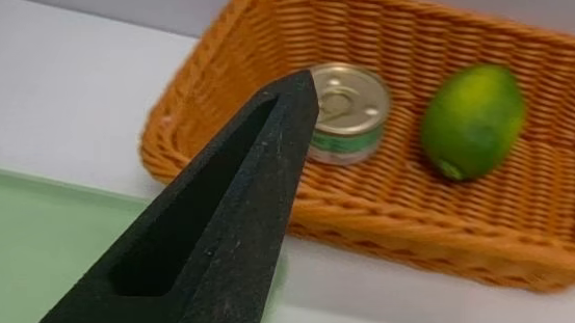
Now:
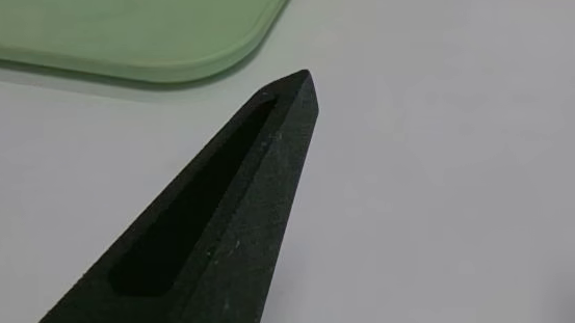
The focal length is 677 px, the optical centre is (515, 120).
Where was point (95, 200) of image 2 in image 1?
out of view
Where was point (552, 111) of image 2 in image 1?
out of view
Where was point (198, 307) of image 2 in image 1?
on the gripper
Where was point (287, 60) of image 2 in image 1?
out of view
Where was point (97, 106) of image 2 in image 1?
out of view
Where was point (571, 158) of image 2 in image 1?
out of view
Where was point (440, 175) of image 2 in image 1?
out of view
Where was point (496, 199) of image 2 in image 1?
out of view
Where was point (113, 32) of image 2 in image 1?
out of view
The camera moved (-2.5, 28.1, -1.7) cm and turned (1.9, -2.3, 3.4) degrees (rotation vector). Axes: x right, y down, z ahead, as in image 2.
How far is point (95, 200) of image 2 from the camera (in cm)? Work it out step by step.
Same point in image 1: out of view, so can't triangulate
Depth by eye ≈ 21.2 cm
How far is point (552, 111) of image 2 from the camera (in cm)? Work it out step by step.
Same point in image 1: out of view, so can't triangulate
Depth by eye ≈ 27.5 cm
